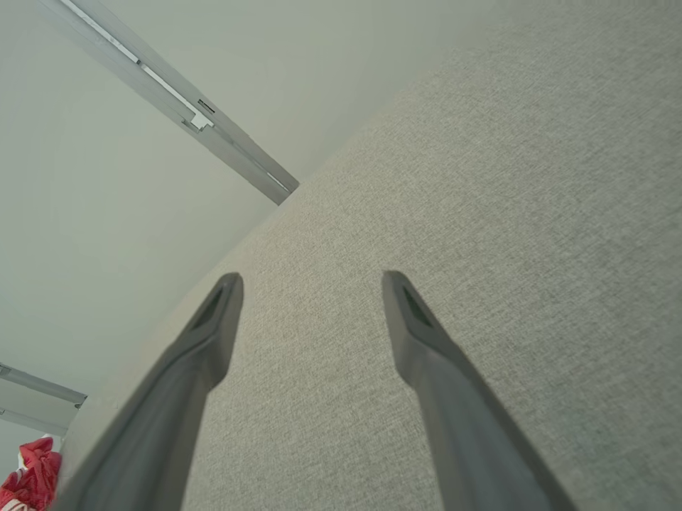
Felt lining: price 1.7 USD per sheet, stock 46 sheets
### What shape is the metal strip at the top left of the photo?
Long, straight and narrow

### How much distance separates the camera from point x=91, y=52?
20.8 inches

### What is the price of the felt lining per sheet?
1.7 USD

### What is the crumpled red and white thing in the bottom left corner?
It looks like a piece of crumpled cloth, possibly a garment.

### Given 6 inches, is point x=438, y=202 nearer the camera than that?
no

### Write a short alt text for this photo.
Two grey gripper fingers reach over a plain grey fabric-like surface beside a pale wall with metal strips.

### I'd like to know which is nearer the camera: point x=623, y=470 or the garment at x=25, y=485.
point x=623, y=470

